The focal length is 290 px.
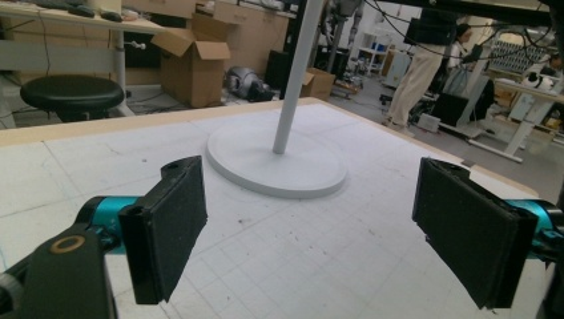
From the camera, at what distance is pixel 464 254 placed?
75 millimetres

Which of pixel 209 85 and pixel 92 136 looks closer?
pixel 92 136

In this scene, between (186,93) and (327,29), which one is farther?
(327,29)

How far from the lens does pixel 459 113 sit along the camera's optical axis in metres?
3.425

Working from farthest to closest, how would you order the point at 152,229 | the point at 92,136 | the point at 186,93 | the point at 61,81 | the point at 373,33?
the point at 373,33 > the point at 186,93 > the point at 61,81 > the point at 92,136 > the point at 152,229

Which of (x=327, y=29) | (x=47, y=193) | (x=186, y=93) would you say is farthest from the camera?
(x=327, y=29)

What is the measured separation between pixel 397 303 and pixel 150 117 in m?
0.433

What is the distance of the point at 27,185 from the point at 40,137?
0.350 feet

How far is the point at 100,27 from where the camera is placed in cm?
128.9

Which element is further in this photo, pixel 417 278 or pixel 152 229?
pixel 417 278

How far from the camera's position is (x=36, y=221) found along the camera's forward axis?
0.798ft

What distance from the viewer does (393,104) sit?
290.6cm

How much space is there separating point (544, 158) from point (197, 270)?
4369 mm

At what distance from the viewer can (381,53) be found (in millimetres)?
4832

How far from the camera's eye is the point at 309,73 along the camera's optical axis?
278.3 centimetres

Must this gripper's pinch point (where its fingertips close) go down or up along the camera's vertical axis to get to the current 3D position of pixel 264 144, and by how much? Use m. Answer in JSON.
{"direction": "up", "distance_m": 0.031}

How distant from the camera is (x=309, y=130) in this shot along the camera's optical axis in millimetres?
575

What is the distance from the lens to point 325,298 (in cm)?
23.4

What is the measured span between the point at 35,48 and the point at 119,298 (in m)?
2.016

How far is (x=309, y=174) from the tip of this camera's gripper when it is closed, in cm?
27.7

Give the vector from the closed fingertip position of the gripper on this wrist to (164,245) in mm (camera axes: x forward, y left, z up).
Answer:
(-45, 38, -13)

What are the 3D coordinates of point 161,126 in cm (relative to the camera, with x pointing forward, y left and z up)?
(45.3, 19.0, 5.1)

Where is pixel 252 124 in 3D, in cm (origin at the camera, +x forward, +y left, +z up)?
(50.9, 5.3, 6.2)

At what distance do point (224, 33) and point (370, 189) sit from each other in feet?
7.409

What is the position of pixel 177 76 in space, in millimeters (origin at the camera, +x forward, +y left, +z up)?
(2359, 858, 681)

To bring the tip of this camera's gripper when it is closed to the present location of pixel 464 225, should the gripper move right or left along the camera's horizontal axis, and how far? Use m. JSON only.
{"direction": "right", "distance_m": 0.039}

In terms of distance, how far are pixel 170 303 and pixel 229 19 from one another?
120.62 inches
